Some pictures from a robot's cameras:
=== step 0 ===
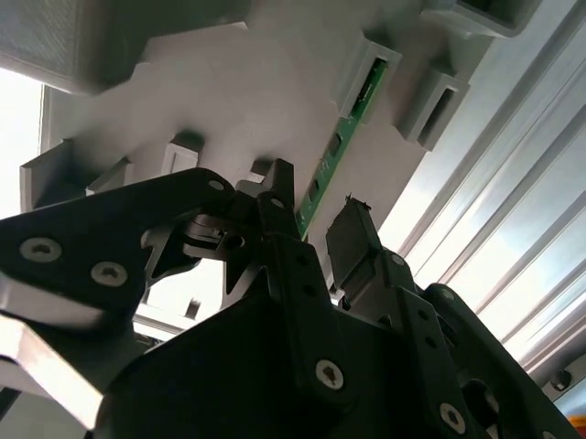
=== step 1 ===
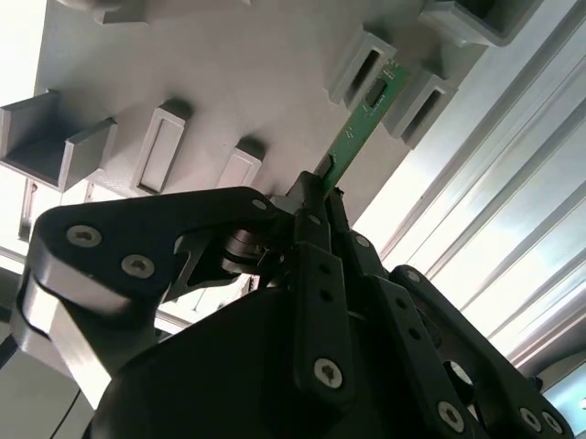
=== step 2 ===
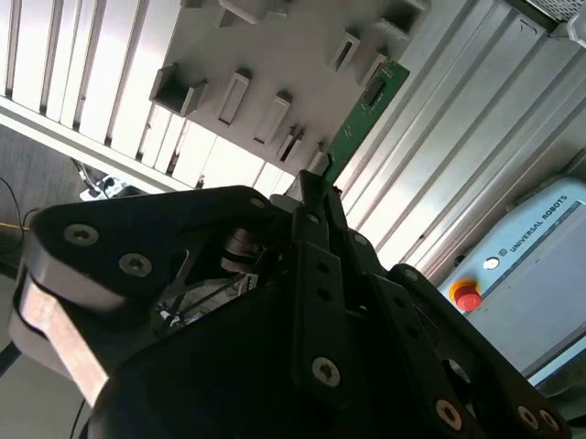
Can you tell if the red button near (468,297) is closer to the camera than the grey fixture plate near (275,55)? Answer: no
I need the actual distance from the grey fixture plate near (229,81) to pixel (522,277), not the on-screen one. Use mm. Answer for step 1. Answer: 239 mm
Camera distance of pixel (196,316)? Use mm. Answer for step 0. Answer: 294 mm
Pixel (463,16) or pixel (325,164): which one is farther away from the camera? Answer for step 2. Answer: pixel (463,16)
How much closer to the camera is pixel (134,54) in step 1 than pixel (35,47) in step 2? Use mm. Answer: 193 mm
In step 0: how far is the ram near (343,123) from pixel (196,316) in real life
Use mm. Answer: 197 mm
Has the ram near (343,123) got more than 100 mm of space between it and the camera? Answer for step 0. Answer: yes
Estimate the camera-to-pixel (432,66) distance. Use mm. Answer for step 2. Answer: 360 mm
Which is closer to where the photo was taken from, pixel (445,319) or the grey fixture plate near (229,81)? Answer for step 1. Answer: pixel (445,319)
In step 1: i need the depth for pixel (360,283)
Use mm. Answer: 107 mm
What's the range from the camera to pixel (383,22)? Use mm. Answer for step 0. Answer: 173 mm
